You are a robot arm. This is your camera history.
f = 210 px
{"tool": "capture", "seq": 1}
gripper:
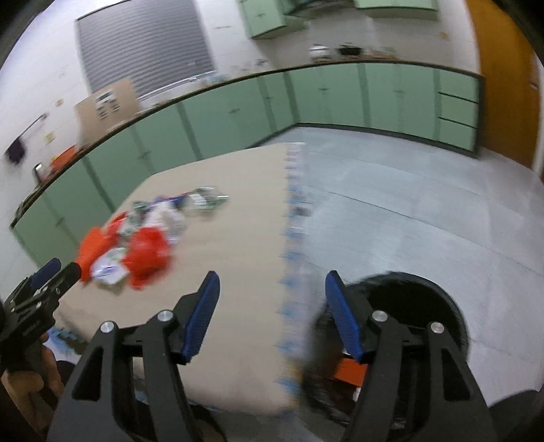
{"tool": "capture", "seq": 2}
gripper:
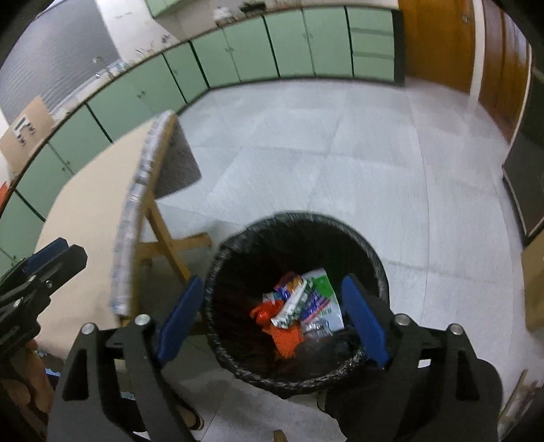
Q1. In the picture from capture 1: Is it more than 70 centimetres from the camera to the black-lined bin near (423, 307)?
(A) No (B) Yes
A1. A

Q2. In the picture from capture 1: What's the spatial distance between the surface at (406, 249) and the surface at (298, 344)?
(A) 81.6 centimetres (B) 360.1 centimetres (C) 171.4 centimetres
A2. A

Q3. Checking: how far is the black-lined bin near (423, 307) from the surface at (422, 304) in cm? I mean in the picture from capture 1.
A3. 1.3 centimetres

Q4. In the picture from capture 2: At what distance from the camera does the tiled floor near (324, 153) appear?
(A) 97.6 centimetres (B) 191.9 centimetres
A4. A

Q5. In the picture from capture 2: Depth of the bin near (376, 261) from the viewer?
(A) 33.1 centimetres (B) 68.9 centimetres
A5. A

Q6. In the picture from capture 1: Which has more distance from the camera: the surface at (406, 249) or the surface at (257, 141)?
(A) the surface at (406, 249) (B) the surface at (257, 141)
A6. B

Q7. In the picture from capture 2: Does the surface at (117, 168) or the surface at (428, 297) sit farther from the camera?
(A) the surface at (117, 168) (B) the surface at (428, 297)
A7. B

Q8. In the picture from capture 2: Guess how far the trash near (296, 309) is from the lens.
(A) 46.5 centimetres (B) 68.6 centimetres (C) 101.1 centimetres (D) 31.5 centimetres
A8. A

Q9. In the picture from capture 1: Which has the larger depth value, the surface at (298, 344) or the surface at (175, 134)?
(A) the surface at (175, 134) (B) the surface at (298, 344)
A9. A

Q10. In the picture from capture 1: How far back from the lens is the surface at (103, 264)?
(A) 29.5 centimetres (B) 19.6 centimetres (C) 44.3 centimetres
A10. A

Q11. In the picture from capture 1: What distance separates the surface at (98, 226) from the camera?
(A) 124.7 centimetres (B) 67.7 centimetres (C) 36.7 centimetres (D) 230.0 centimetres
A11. A

